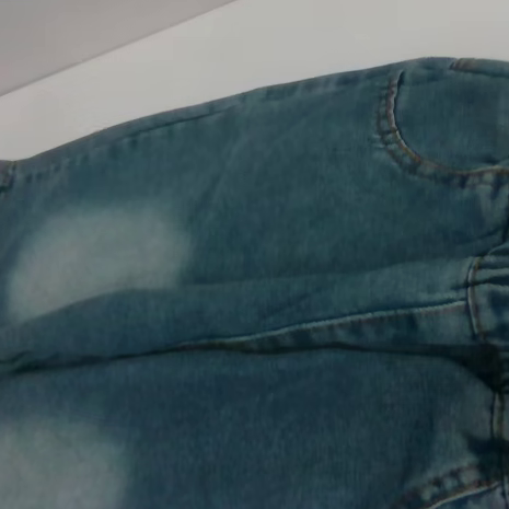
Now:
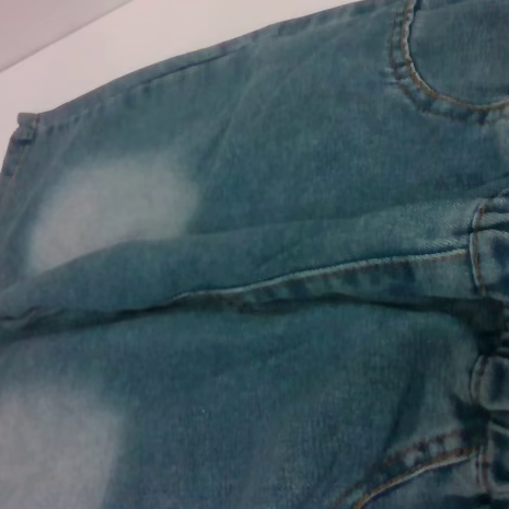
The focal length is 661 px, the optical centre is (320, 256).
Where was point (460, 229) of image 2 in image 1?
[457, 284]
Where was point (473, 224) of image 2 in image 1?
[469, 280]
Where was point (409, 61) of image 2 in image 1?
[395, 130]
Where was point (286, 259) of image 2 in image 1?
[293, 308]
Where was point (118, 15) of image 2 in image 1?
[96, 69]
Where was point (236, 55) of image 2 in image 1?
[225, 114]
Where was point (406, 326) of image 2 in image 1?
[409, 369]
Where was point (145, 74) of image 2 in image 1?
[130, 128]
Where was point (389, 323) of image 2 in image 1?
[392, 366]
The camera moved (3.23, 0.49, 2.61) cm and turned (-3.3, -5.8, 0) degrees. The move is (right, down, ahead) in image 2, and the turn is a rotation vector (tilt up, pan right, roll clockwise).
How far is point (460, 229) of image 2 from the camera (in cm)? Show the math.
Same point in image 1: (457, 284)
Lens distortion: small
Without the rotation = (457, 284) rotated by (3.3, 5.8, 0) degrees = (528, 246)
Parallax in x = 528 - 460 = 68 px
Pixels from centre = 528 - 320 = 208 px
Depth = (focal length * move right - pixels from centre * move ahead) / parallax = (661 * 3.23 - 208 * 2.61) / 68 = (2135.03 - 542.88) / 68 = 1592.15 / 68 = 23.4 cm
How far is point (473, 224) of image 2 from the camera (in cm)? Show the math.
Same point in image 1: (469, 280)
Lens distortion: small
Without the rotation = (469, 280) rotated by (3.3, 5.8, 0) degrees = (541, 242)
Parallax in x = 541 - 473 = 68 px
Pixels from centre = 541 - 320 = 221 px
Depth = (focal length * move right - pixels from centre * move ahead) / parallax = (661 * 3.23 - 221 * 2.61) / 68 = (2135.03 - 576.81) / 68 = 1558.22 / 68 = 22.9 cm
